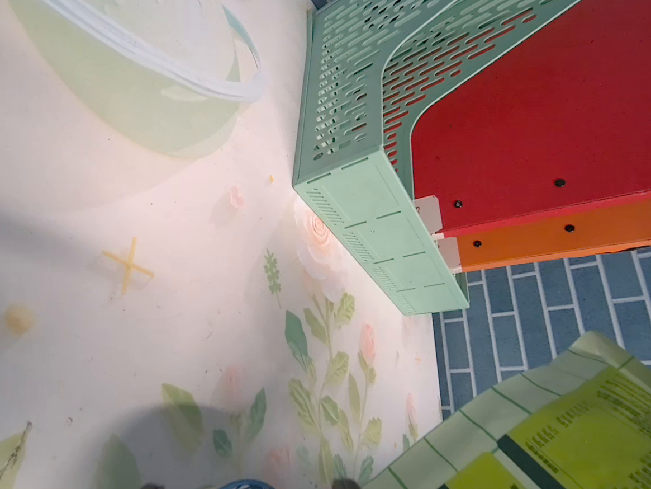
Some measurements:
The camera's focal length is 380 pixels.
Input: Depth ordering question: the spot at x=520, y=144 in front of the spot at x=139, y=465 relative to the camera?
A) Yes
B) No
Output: B) No
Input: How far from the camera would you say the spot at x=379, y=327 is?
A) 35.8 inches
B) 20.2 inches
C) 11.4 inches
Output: B) 20.2 inches
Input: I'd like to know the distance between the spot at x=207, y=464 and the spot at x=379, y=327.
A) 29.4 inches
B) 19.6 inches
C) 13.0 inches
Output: C) 13.0 inches
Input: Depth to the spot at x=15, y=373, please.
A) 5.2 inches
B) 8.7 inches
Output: A) 5.2 inches
